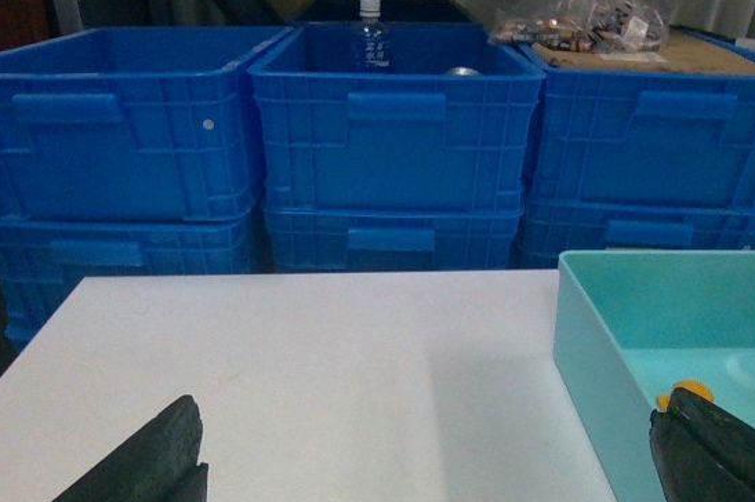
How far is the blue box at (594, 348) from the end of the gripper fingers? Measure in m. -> 0.325
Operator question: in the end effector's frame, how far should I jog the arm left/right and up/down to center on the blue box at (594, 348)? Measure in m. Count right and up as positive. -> [0.139, -0.173]
